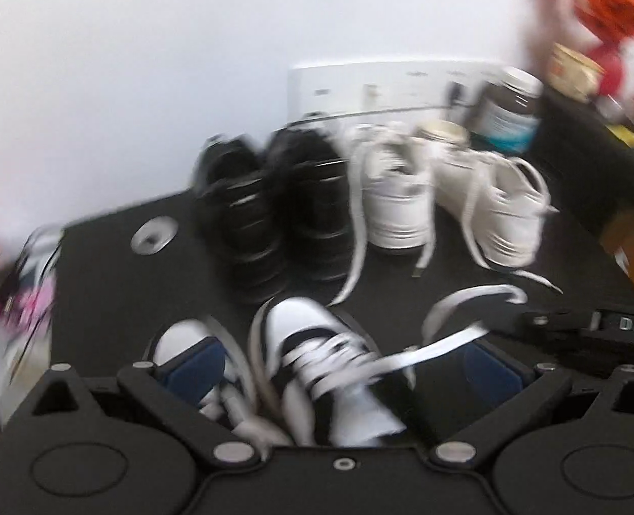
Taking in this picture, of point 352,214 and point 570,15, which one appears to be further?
point 570,15

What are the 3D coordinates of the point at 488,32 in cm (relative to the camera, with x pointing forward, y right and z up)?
(56.0, 31.1, 42.0)

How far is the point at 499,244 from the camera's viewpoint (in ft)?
1.46

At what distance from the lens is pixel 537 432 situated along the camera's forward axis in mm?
58

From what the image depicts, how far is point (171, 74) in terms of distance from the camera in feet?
1.50

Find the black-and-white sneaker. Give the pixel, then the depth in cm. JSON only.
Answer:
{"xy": [323, 369], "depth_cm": 25.4}

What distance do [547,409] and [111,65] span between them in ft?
1.87

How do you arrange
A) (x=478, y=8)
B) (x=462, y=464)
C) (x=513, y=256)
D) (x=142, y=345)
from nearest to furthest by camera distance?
(x=462, y=464), (x=142, y=345), (x=513, y=256), (x=478, y=8)

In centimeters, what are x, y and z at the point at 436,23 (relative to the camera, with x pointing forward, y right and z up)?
(52.7, 19.5, 39.4)

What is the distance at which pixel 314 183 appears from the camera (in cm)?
38.3

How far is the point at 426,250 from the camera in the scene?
1.585 ft

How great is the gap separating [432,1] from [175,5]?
0.40 metres

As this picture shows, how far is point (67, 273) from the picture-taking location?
0.45 meters

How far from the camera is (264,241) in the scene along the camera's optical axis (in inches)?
15.36

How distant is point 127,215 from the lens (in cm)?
53.6

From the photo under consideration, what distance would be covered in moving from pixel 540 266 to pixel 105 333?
1.902 ft

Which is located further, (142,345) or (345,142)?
(345,142)

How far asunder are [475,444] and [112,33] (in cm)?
56.0
